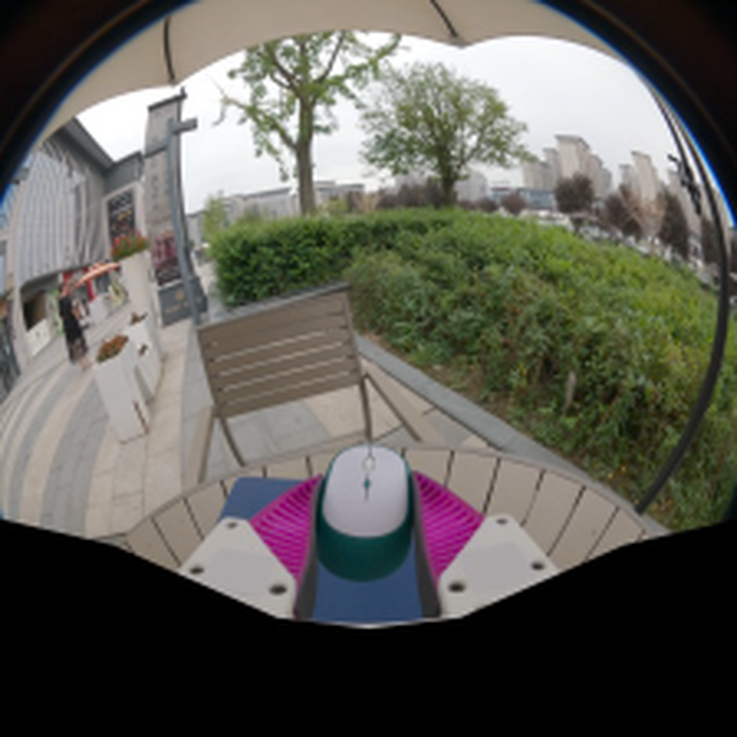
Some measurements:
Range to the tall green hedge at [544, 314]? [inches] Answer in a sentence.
The tall green hedge at [544, 314] is at a depth of 54.5 inches.
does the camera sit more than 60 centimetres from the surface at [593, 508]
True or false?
False.
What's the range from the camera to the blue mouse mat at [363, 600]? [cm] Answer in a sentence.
The blue mouse mat at [363, 600] appears at a camera distance of 21.2 centimetres.
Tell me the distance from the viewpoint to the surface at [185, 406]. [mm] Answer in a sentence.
The surface at [185, 406] sits 1830 millimetres from the camera.
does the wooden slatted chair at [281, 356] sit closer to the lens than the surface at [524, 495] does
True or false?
False.
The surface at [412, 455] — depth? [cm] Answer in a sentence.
From the lens, the surface at [412, 455] is about 39.5 centimetres away.
